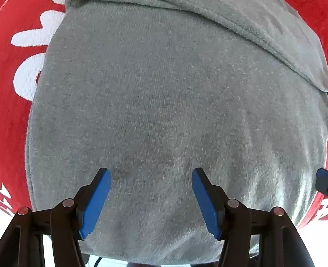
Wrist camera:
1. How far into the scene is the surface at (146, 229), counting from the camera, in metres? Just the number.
0.125
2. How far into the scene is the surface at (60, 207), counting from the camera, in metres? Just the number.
0.064
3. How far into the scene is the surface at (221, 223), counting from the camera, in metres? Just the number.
0.067
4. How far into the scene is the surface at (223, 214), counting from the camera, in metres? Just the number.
0.069
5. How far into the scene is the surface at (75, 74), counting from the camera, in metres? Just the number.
0.129
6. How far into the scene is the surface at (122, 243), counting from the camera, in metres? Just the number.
0.120
